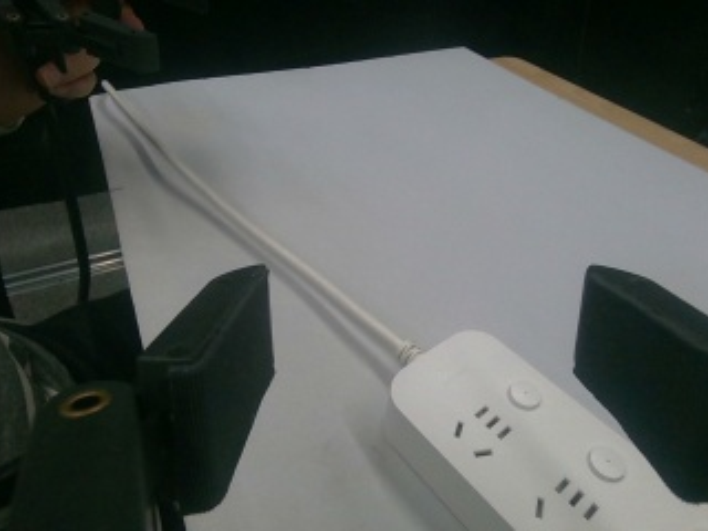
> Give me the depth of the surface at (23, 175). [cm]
147.3 centimetres.
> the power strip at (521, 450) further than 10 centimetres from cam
Yes.
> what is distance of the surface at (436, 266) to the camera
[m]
0.328 metres.
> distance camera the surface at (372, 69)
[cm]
61.4 centimetres.
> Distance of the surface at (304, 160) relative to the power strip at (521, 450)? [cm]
31.3 centimetres.
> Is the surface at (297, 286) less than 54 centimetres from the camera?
Yes.
